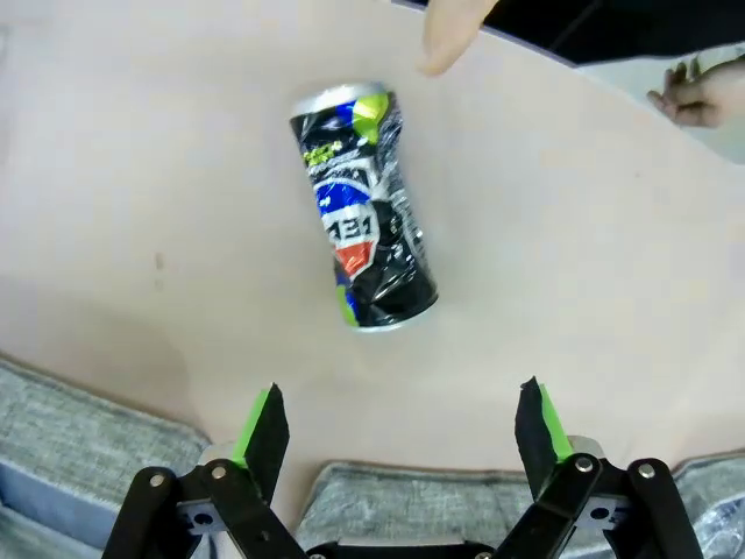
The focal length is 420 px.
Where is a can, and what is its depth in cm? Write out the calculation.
Pixel: (363, 224)
Endpoints: (336, 87), (404, 322)
Apparent size = sqrt((404 - 336)^2 + (322 - 87)^2) = 245 px
True size ≈ 11.0 cm
Depth = focal length * true size / apparent size = 420 * 11.0 / 245 = 18.9 cm
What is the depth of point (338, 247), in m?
0.19
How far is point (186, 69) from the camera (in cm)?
19.4
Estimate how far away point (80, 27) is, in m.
0.17
